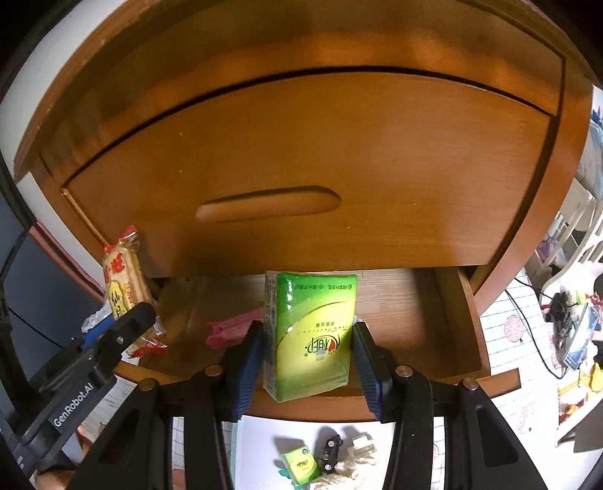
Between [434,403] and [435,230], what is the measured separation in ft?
0.38

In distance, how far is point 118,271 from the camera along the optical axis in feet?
0.42

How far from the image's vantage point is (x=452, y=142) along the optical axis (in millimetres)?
89

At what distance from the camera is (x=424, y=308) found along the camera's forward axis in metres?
0.26

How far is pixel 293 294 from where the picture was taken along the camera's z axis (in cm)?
10.4

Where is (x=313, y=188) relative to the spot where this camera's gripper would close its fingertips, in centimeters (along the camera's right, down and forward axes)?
(0.6, -7.9, 0.0)

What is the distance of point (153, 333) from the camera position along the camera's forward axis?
13.1 centimetres

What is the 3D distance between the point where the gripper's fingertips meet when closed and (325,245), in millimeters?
63

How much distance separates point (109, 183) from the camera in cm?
12.6

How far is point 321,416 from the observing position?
0.12 metres

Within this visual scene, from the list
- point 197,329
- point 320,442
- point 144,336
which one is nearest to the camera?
point 144,336

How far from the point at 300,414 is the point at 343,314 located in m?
0.07

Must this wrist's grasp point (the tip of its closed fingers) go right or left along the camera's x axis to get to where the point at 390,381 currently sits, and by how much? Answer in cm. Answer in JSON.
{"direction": "right", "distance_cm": 3.1}

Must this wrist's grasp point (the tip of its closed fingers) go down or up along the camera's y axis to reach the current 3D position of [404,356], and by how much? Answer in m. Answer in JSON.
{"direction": "down", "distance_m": 0.066}

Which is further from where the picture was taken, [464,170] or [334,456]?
[334,456]

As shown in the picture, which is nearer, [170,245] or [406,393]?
[406,393]

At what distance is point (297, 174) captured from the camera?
12.1 centimetres

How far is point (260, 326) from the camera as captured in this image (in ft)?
0.37

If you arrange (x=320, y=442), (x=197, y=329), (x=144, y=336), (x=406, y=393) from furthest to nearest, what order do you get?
1. (x=320, y=442)
2. (x=197, y=329)
3. (x=144, y=336)
4. (x=406, y=393)

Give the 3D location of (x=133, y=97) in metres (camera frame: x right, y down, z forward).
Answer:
(-0.090, -0.089, 0.076)

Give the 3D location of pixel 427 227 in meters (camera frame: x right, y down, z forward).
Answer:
(0.084, -0.024, 0.139)

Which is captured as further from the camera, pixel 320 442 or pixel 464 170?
pixel 320 442

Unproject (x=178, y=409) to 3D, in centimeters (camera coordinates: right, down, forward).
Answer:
(-4.4, 5.2, 6.3)

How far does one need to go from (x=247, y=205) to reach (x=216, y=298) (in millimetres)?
197

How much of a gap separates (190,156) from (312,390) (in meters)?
0.14

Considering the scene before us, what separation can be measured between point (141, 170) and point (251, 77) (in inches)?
3.79

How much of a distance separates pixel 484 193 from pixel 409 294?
184 millimetres
